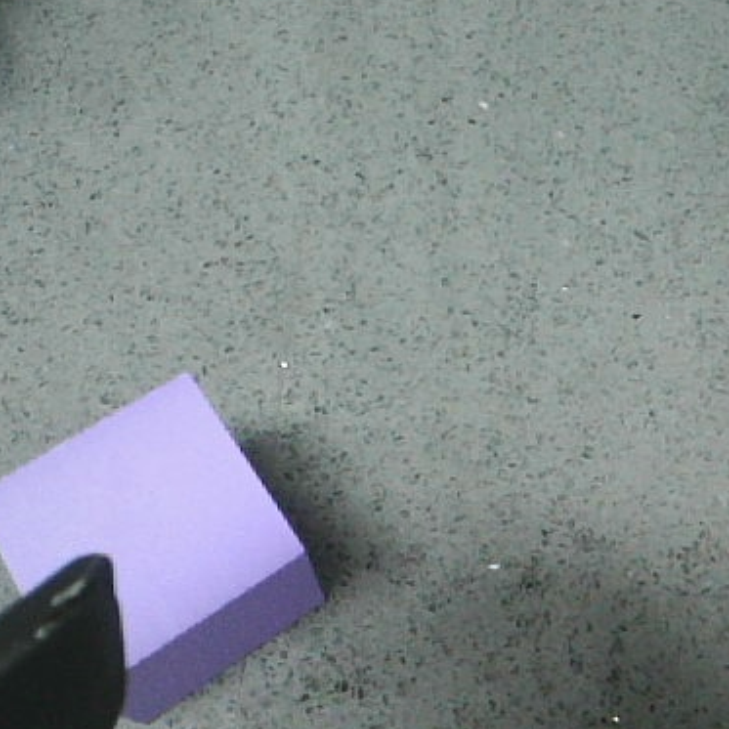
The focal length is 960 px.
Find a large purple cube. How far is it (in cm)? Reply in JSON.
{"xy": [155, 489], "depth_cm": 24.3}
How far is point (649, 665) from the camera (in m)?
0.28
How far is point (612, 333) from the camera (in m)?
0.33
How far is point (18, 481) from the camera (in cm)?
24.2
